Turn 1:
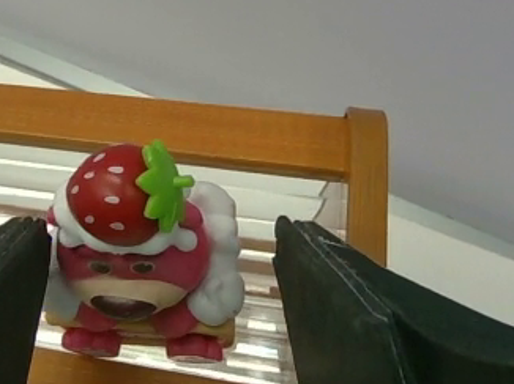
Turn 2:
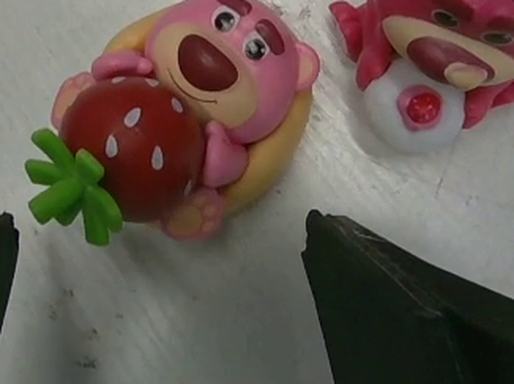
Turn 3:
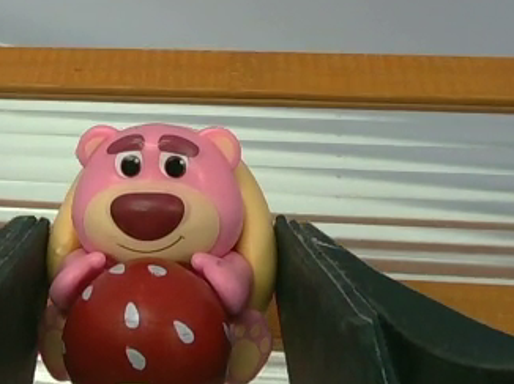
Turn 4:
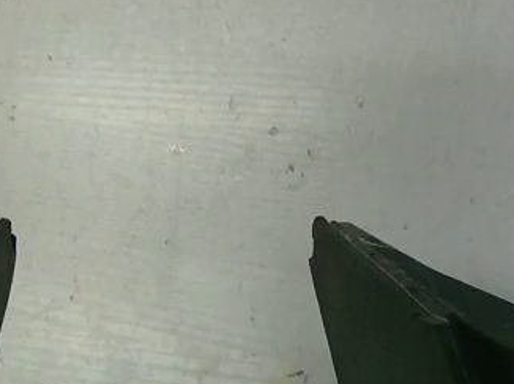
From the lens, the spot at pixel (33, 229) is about 0.274 metres away.
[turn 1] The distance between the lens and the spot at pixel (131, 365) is 0.171 metres.
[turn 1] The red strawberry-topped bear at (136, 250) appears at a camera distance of 0.128 metres.
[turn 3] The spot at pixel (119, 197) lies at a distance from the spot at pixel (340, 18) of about 0.369 metres.
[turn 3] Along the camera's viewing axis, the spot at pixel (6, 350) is 0.106 metres out.
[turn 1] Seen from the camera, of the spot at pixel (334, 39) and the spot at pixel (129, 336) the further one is the spot at pixel (334, 39).
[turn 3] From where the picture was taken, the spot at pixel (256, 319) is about 0.126 metres away.
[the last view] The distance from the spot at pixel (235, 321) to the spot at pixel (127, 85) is 0.113 metres.
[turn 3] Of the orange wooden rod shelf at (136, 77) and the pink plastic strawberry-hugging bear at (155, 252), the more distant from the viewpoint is the orange wooden rod shelf.
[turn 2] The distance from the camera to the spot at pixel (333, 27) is 0.164 metres.
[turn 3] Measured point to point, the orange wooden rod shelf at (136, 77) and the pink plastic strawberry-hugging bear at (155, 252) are 0.104 metres apart.
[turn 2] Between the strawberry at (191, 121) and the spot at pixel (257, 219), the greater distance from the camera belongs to the spot at pixel (257, 219).
